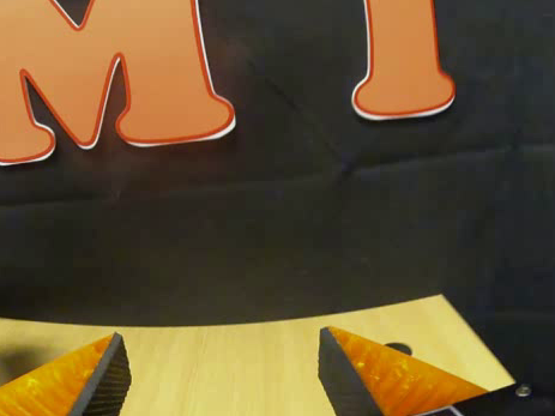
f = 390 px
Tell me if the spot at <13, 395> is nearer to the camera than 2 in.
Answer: No.
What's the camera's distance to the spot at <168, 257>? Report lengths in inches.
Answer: About 23.4 in.
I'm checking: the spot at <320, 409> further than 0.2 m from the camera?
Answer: Yes.
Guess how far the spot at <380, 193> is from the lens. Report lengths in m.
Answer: That's 0.580 m.
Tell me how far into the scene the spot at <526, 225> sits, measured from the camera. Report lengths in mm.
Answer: Its depth is about 639 mm.
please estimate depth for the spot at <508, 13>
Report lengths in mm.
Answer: About 465 mm.
